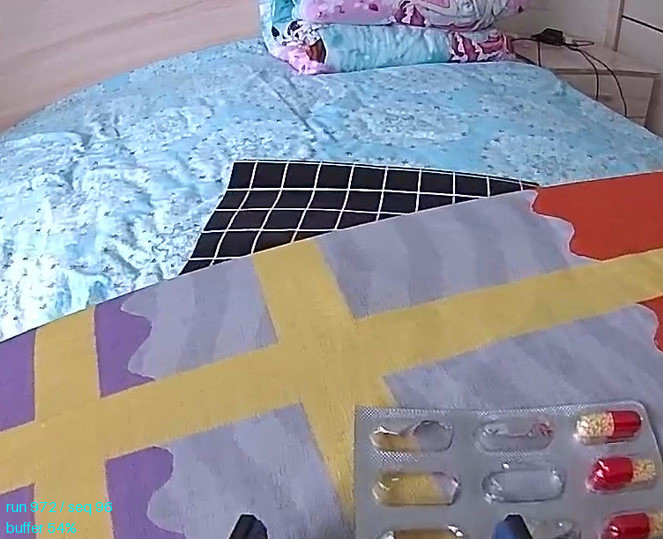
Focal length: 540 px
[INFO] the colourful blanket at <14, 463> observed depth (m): 0.15
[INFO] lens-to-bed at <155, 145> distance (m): 1.03
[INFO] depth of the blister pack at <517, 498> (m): 0.13
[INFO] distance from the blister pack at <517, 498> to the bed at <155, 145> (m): 1.04
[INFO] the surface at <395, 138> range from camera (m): 0.95
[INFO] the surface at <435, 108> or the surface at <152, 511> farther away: surface at <435, 108>
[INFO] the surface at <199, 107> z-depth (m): 1.17
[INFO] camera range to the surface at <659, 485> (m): 0.12
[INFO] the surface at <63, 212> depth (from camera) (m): 0.85
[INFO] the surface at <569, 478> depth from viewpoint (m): 0.13
